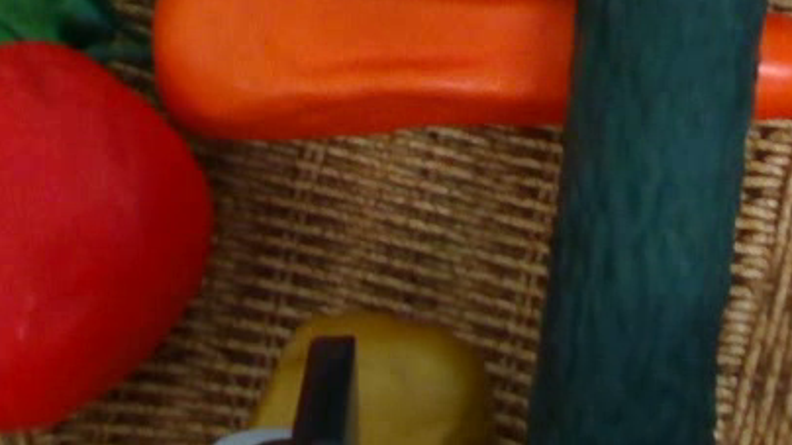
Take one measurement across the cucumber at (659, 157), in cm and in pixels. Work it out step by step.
Physical size ≈ 3.4 cm
Opposite edges: (566, 147), (743, 166)
Size in the image = sqrt((743 - 566)^2 + (166 - 147)^2) = 178 px
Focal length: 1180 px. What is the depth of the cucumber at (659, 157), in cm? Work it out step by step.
Distance from the camera = focal length * physical size / size in the image = 1180 * 3.4 / 178 = 22.5 cm
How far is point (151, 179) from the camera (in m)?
0.250
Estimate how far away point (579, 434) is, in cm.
21.6
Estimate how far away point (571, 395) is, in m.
0.219
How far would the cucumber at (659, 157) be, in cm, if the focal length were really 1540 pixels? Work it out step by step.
Distance from the camera = focal length * physical size / size in the image = 1540 * 3.4 / 178 = 29.4 cm
